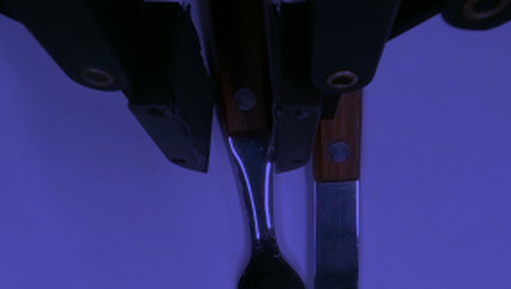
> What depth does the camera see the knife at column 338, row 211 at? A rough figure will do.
11 cm.
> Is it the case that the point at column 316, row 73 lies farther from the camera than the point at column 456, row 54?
Nope.
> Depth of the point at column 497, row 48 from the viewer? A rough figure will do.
10 cm.
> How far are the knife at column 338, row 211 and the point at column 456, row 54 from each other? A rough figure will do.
5 cm.
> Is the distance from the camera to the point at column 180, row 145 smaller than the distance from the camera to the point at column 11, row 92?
Yep.
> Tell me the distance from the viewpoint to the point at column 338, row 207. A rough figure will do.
11 cm.
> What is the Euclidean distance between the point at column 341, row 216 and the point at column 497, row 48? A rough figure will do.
6 cm.
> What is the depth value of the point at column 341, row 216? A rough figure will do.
11 cm.
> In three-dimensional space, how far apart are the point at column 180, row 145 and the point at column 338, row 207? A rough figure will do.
5 cm.
